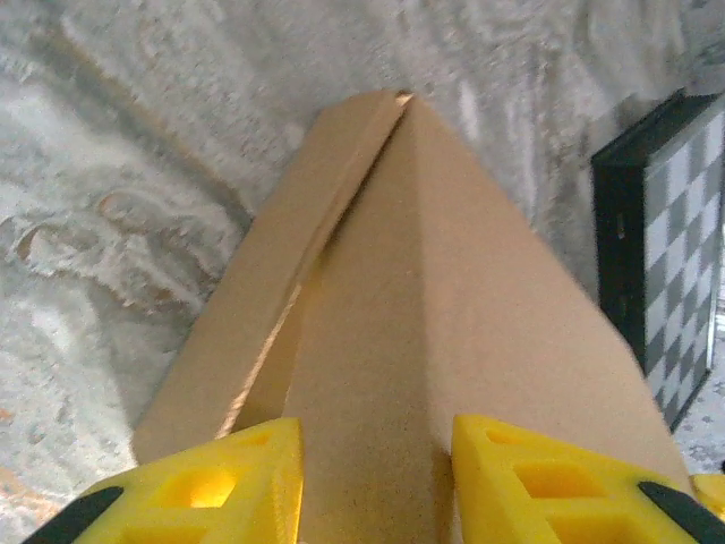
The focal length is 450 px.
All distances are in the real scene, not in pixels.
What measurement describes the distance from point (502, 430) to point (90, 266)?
145mm

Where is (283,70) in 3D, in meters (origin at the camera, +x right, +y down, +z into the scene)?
(-0.035, -0.083, 0.182)

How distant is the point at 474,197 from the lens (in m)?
0.183

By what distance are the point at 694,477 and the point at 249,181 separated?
306 millimetres

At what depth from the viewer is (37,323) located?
0.148 meters

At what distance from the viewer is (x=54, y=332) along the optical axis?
0.496 feet

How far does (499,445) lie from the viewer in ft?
0.241

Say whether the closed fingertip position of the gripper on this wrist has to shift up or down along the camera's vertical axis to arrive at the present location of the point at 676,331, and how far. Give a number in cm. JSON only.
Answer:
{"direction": "down", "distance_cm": 2.4}

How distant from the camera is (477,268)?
15.3 centimetres

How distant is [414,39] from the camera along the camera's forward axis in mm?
220

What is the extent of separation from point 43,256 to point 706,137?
1.577 feet

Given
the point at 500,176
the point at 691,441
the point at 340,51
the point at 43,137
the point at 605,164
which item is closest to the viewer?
the point at 43,137

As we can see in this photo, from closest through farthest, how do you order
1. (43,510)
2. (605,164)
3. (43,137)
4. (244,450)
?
1. (244,450)
2. (43,137)
3. (43,510)
4. (605,164)

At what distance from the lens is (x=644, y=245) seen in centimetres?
35.0

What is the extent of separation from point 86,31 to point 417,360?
0.145 metres

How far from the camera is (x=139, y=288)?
16.5 cm

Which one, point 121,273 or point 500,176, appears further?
point 500,176

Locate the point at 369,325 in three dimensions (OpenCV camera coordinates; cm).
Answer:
(0.0, 1.4, 12.1)

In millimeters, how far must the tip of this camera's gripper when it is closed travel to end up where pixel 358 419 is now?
13

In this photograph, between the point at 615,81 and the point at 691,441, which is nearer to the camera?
the point at 615,81

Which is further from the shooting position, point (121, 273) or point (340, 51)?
point (340, 51)

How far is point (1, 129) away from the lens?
0.133 meters

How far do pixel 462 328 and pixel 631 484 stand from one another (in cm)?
6.7

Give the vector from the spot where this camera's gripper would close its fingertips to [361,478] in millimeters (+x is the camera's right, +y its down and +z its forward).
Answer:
(-3, 10, 3)

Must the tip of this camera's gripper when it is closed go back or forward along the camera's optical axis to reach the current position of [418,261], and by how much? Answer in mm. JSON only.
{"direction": "forward", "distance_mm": 32}

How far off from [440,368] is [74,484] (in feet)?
0.495

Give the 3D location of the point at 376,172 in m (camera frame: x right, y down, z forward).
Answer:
(0.003, -0.036, 0.161)
